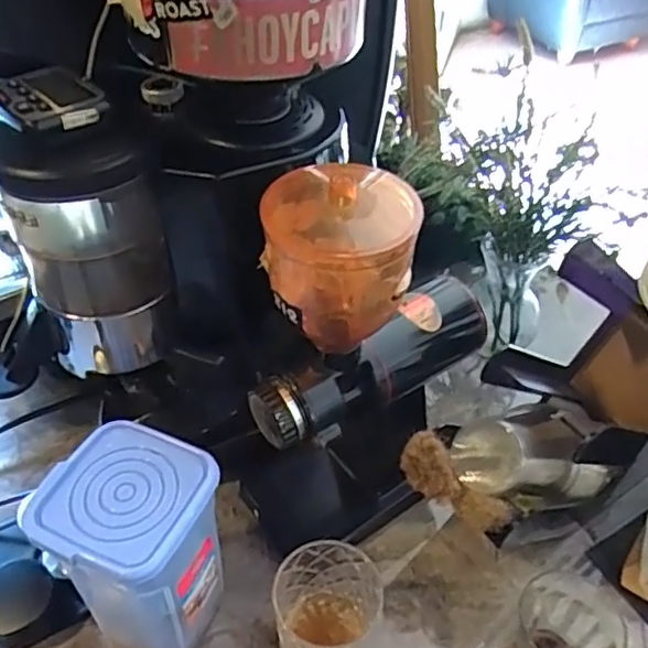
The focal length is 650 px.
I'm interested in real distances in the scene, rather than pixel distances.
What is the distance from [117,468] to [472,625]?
0.336 m

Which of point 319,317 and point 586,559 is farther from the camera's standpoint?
point 586,559

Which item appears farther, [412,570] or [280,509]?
[280,509]

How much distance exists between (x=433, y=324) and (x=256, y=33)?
0.271 metres

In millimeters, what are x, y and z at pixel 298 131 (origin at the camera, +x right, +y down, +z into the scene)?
(-20, -149, 501)

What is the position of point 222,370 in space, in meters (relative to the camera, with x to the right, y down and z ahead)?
(-0.093, 0.043, 0.588)

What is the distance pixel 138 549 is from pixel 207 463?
71 millimetres

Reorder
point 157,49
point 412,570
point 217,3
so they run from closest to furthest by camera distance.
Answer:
point 217,3 → point 157,49 → point 412,570

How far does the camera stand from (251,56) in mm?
407

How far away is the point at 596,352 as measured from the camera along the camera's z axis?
63.7cm

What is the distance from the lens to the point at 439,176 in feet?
2.632

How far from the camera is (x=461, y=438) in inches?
20.32

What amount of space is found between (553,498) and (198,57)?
17.60 inches

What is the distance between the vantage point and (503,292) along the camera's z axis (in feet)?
2.444

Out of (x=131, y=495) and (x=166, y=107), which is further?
(x=166, y=107)

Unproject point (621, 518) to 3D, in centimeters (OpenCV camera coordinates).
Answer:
(29.7, 19.5, 64.8)

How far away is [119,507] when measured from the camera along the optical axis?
1.443 ft

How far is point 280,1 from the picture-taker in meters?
0.386

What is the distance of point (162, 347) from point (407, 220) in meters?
0.266

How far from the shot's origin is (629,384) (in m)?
0.631

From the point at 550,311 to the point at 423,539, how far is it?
398 mm

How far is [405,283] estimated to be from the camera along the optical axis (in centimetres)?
42.7

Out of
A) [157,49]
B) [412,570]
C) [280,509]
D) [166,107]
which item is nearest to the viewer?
[157,49]
